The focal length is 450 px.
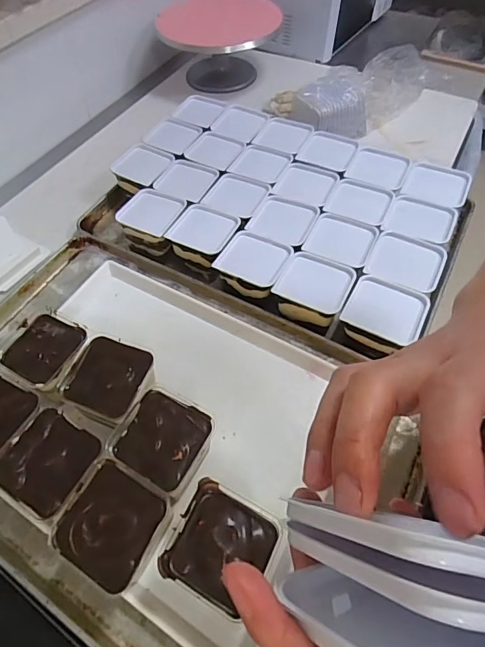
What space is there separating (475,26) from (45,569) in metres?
2.525

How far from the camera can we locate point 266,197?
74.3 centimetres

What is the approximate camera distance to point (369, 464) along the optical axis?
169mm

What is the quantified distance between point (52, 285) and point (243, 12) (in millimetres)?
864

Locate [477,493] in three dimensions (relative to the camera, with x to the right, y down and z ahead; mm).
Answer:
(73, 52, 153)

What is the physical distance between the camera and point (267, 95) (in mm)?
1084

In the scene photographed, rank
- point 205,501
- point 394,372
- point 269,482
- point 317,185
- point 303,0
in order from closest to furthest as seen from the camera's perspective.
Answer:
1. point 394,372
2. point 205,501
3. point 269,482
4. point 317,185
5. point 303,0

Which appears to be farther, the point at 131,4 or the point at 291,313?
the point at 131,4

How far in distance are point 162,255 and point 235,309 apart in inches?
6.71

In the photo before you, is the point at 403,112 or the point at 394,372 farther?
the point at 403,112

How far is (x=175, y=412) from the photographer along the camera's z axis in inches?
19.89

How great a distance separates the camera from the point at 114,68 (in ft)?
3.372

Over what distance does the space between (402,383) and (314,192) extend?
1.991 ft

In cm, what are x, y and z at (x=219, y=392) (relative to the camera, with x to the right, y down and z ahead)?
(-3.0, 8.6, 59.1)

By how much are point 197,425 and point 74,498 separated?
5.42 inches

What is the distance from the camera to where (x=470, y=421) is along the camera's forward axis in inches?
6.33

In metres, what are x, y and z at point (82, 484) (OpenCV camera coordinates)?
(-0.159, 0.156, 0.453)

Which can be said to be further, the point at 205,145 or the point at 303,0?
the point at 303,0

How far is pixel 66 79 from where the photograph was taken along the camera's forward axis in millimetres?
931

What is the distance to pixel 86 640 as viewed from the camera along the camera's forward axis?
0.443 metres

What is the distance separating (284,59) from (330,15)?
152mm

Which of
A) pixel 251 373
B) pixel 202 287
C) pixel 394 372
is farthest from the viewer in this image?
pixel 202 287

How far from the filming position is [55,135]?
99.7cm
